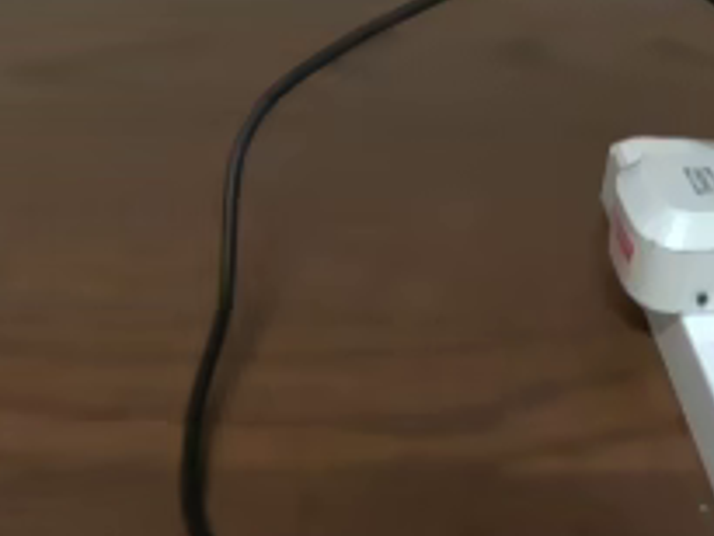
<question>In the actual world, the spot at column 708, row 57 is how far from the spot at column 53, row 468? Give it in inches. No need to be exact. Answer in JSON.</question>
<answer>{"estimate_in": 15}</answer>
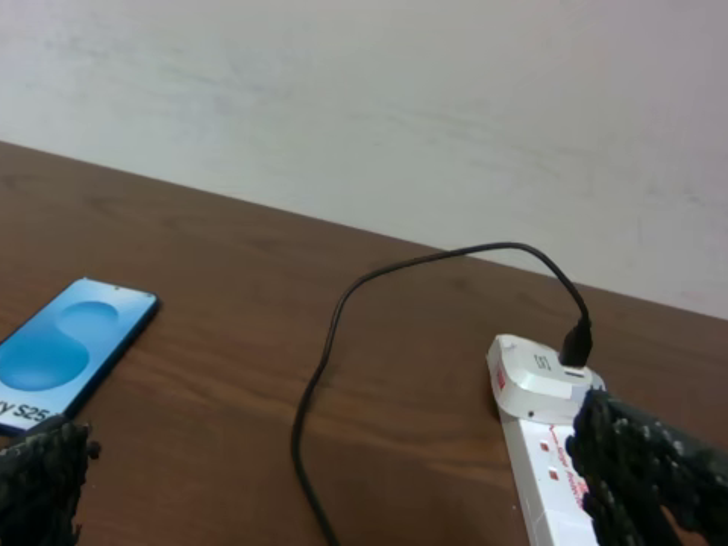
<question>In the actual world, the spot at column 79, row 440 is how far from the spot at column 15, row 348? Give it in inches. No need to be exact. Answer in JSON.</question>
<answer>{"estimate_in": 11}</answer>
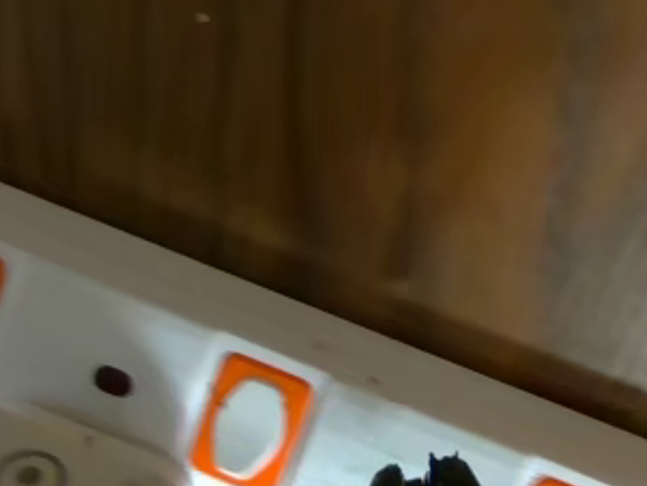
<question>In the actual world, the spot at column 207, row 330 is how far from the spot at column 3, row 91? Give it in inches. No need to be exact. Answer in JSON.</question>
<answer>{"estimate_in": 2}</answer>
